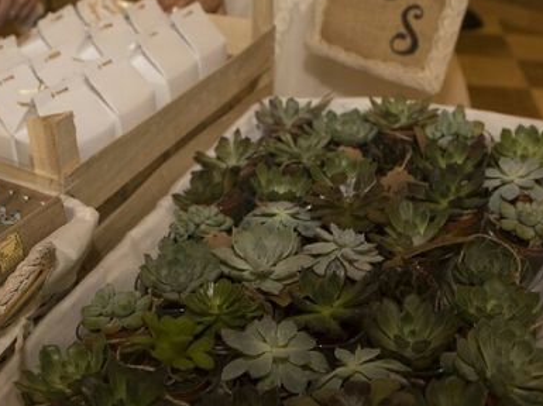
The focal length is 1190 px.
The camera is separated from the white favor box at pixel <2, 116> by 1.18 m.
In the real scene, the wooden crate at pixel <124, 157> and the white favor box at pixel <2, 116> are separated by 0.13 m, point to point.
